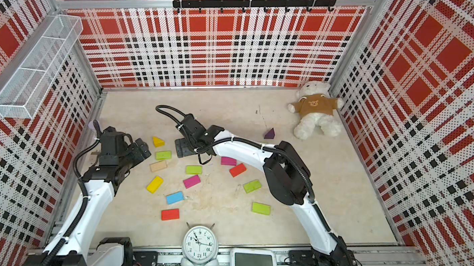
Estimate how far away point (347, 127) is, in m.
1.14
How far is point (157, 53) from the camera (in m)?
1.13
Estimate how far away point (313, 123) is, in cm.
103.2
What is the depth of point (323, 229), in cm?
61.3
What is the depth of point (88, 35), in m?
1.04
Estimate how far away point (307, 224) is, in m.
0.61
